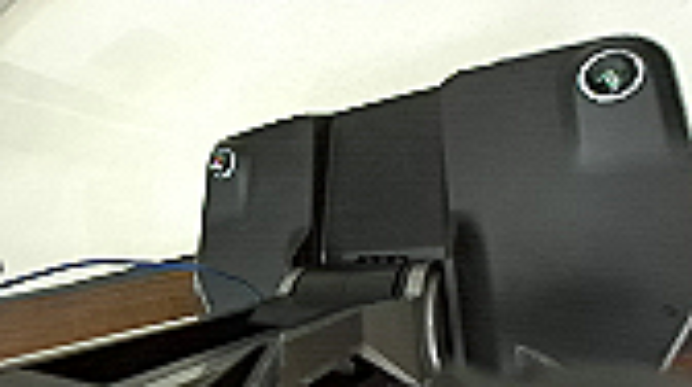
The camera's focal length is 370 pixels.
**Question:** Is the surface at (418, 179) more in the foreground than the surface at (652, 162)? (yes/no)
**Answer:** no

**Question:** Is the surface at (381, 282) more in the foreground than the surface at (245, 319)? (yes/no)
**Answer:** no

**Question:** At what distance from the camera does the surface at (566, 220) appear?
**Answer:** 379 millimetres, roughly.

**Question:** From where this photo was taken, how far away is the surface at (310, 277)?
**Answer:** That's 407 millimetres.

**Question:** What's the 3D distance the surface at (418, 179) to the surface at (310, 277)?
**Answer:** 194 millimetres or so.

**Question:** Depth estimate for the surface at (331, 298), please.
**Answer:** That's 372 millimetres.

